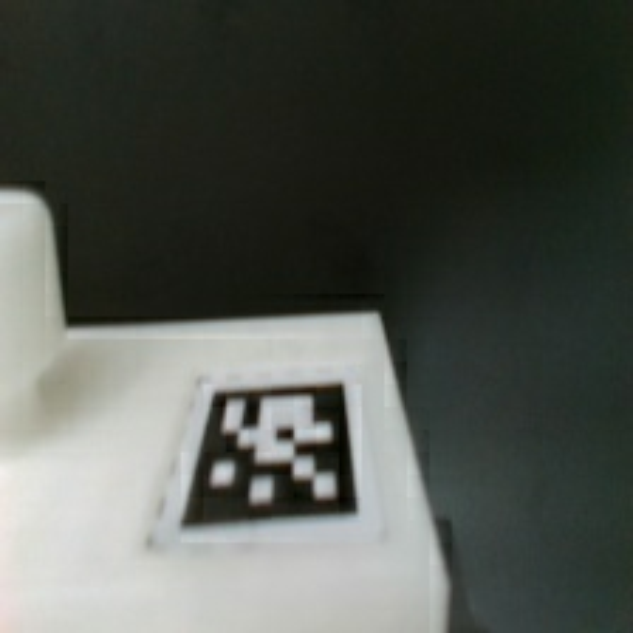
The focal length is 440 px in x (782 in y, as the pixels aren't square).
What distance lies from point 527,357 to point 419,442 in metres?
0.027

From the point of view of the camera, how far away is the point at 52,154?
0.091 m

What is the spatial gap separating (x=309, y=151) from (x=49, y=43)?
52 millimetres

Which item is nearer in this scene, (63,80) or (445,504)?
(63,80)

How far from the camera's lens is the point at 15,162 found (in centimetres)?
9.1

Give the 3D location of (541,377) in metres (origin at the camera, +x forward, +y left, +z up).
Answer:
(0.106, -0.052, -0.009)

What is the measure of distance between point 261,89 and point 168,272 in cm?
3.0

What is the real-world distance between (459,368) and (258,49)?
0.060 meters

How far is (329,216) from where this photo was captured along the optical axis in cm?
9.6

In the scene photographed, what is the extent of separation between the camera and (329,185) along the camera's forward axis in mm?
95

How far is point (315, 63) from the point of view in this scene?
91 mm

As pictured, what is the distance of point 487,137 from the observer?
96mm

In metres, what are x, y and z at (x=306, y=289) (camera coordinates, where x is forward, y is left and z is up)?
(0.099, 0.003, 0.003)

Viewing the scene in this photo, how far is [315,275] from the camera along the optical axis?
0.323ft

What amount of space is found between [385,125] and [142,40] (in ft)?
0.164

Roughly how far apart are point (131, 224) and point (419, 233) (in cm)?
6.2

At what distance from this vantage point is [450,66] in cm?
9.3

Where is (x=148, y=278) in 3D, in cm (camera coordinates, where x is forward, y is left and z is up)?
(9.6, 3.7, 0.4)

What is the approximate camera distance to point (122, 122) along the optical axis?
9.1 cm
